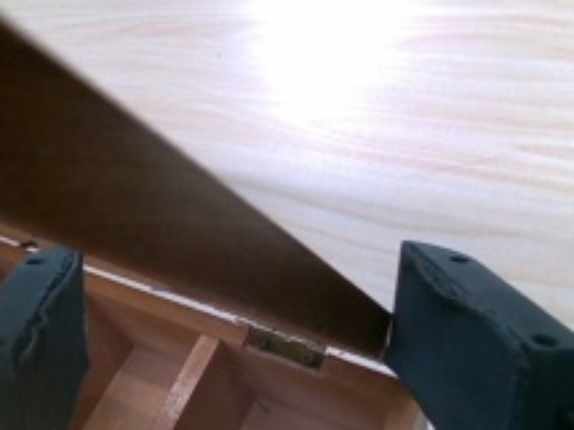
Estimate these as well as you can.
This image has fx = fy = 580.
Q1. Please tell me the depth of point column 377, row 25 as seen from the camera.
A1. 14.2 in

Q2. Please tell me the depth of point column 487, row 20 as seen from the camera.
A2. 13.4 in

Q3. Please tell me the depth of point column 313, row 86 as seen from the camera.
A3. 13.3 in

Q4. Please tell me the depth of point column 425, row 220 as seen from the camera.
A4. 10.4 in

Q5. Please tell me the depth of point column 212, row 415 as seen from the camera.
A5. 7.5 in

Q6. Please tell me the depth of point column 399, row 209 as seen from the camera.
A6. 10.7 in

